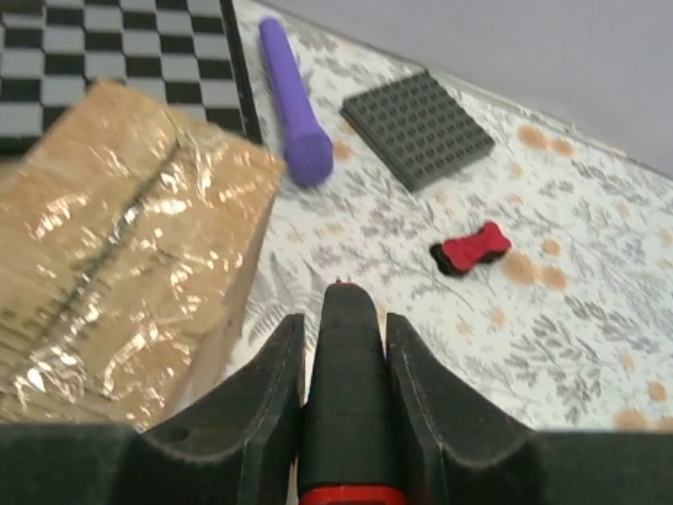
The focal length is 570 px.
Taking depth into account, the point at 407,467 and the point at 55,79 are 56 cm apart.
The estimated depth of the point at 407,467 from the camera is 9 cm.
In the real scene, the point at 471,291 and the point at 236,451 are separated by 50 cm, point to point.
